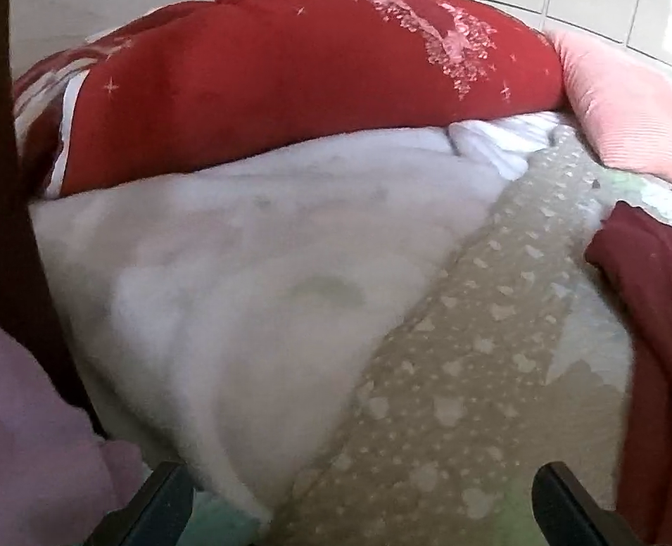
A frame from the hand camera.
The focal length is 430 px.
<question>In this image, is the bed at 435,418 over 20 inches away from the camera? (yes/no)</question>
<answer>No</answer>
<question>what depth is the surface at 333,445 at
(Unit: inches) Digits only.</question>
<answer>7.3</answer>
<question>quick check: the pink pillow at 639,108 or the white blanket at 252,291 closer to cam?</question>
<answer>white blanket</answer>
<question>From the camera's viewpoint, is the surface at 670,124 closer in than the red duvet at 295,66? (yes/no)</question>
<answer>No</answer>
